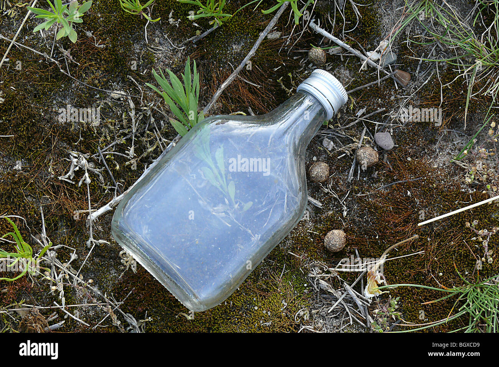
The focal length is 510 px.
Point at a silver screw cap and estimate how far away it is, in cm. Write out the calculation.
Position in the image: (325, 91)
Edges: (309, 76), (341, 106)
Span in pixels = sqrt((341 - 309)^2 + (106 - 76)^2) = 44 px
True span: about 2.5 cm
Distance = focal length * true span / span in pixels = 510 * 2.5 / 44 = 29.0 cm
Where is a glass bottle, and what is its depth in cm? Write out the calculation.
Position in the image: (225, 195)
Edges: (151, 273), (335, 79)
Span in pixels = sqrt((335 - 151)^2 + (273 - 79)^2) = 267 px
True span: about 16.0 cm
Distance = focal length * true span / span in pixels = 510 * 16.0 / 267 = 30.6 cm
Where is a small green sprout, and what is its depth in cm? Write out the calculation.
Position in the image: (181, 97)
Edges: (170, 70), (186, 133)
Span in pixels = sqrt((186 - 170)^2 + (133 - 70)^2) = 65 px
True span: about 4.0 cm
Distance = focal length * true span / span in pixels = 510 * 4.0 / 65 = 31.4 cm
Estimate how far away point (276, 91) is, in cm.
34.9
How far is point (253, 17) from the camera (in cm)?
34.5
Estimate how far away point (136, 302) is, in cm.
35.1
